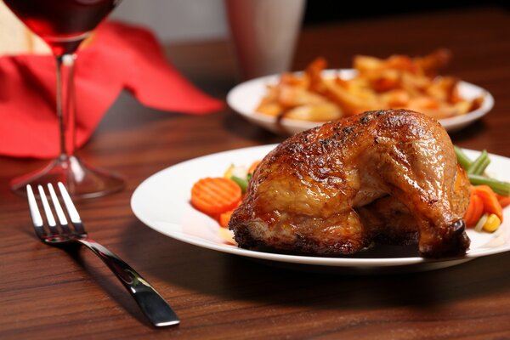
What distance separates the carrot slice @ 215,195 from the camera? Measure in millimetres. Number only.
820
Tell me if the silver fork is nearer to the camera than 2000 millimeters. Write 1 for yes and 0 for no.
1
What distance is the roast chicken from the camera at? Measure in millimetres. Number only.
738
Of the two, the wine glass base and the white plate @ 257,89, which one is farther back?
white plate
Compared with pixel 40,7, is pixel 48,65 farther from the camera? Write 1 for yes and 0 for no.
1
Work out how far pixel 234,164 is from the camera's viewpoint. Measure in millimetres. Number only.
897
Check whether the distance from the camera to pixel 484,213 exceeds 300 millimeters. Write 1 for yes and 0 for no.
1
